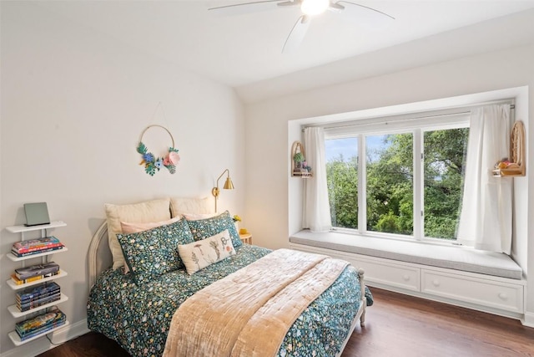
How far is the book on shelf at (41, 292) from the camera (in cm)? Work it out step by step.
Endpoints: (16, 298), (59, 286)
Real span ≈ 33.2 cm
Apparent span = √((59 - 16)² + (298 - 286)²) = 45 px
Focal length ≈ 260 px
Depth = focal length · real span / apparent span = 260 · 33.2 / 45 = 191.8 cm
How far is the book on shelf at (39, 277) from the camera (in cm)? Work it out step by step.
Endpoints: (11, 276), (62, 271)
Real span ≈ 36.7 cm
Apparent span = √((62 - 11)² + (276 - 271)²) = 51 px
Depth = focal length · real span / apparent span = 260 · 36.7 / 51 = 187.1 cm
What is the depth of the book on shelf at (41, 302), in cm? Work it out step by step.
Endpoints: (18, 308), (61, 294)
Real span ≈ 32.9 cm
Apparent span = √((61 - 18)² + (308 - 294)²) = 45 px
Depth = focal length · real span / apparent span = 260 · 32.9 / 45 = 190.1 cm
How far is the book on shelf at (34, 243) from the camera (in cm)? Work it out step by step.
Endpoints: (12, 247), (59, 241)
Real span ≈ 34.8 cm
Apparent span = √((59 - 12)² + (247 - 241)²) = 47 px
Depth = focal length · real span / apparent span = 260 · 34.8 / 47 = 192.5 cm
